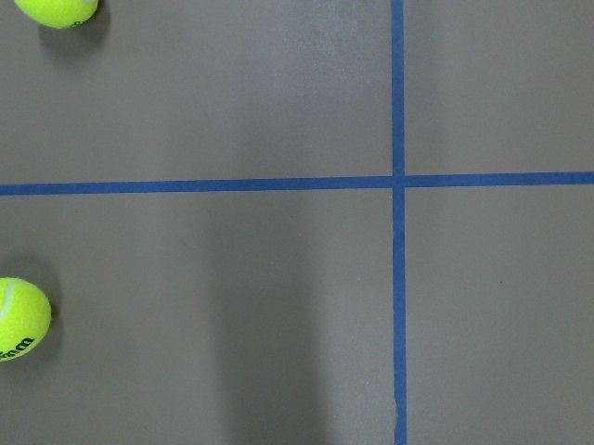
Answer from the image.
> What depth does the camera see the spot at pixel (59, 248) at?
roughly 392 mm
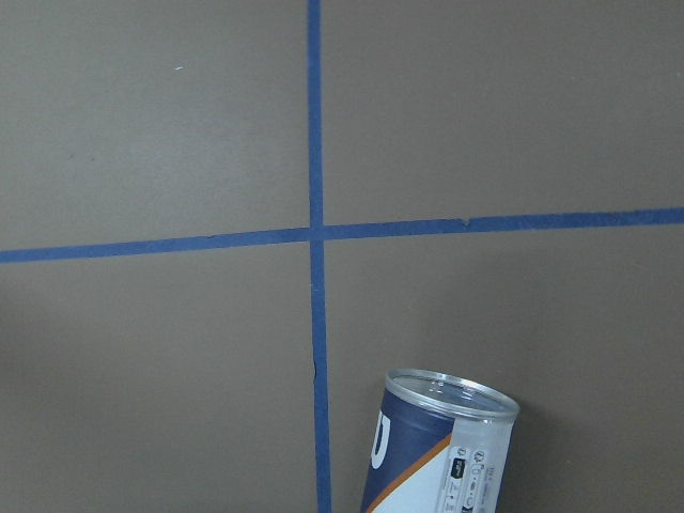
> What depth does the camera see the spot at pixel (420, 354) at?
roughly 332 mm
